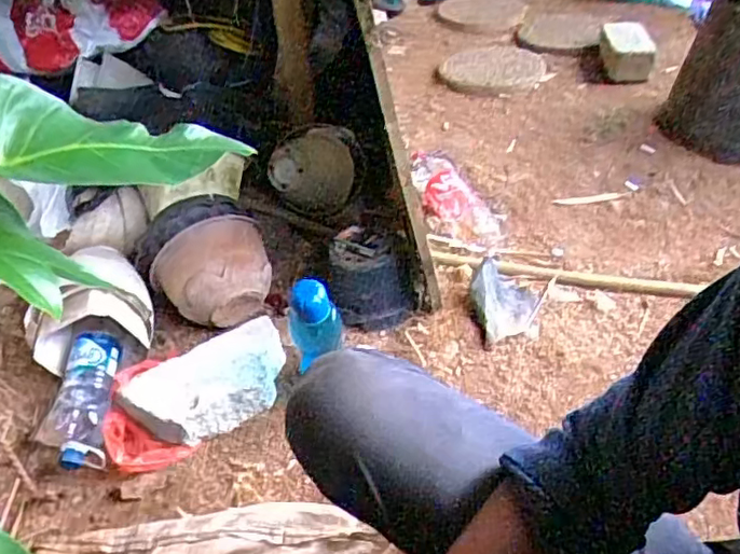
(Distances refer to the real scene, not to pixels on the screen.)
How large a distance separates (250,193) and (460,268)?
0.441 meters

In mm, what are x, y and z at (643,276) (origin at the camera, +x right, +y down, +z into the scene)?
(499, -1, 1179)

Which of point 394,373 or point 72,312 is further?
point 72,312

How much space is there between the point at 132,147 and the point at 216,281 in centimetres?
62.8

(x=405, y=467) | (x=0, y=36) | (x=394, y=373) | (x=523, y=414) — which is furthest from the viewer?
(x=0, y=36)

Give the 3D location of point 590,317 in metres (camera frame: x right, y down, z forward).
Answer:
(0.385, 0.071, 1.127)

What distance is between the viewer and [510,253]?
1.264 m

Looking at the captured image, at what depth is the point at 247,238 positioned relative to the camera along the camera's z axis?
1.141m

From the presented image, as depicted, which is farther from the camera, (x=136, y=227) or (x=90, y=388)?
(x=136, y=227)

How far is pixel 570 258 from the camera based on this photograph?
1.245 metres

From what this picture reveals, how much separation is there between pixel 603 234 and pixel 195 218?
78.1cm

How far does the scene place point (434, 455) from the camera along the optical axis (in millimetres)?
484

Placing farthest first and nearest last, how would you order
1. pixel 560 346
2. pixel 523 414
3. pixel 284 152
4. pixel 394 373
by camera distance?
pixel 284 152
pixel 560 346
pixel 523 414
pixel 394 373

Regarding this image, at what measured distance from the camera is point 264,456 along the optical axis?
99.6cm

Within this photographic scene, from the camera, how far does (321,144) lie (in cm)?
134.5

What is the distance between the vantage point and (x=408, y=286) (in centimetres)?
111.4

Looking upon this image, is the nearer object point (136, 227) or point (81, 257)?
point (81, 257)

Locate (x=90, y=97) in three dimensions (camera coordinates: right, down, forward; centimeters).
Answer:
(-66.6, -42.7, 153.6)

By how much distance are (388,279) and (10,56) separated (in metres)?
1.209

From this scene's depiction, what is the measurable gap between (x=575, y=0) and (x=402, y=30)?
1.803ft

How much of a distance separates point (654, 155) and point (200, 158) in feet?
3.748

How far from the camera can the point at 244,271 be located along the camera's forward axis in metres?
1.118

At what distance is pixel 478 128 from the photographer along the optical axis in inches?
61.32
